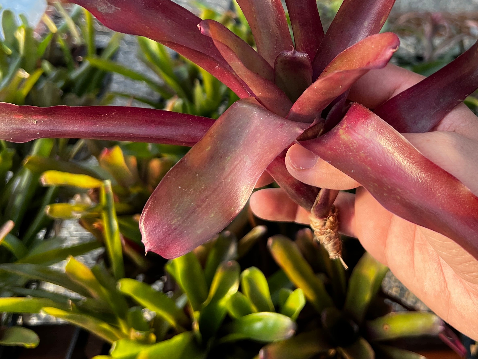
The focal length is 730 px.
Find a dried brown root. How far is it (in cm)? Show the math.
Location: (328, 233)
Endpoints: (313, 209), (345, 268)
Span in the image = √((345 - 313)² + (268 - 209)²) = 67 px
Real span ≈ 2.6 cm
Distance = focal length × real span / span in the image = 730 × 2.6 / 67 = 28.3 cm
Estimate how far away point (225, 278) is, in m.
0.343
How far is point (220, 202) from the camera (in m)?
0.212
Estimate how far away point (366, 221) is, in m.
0.354
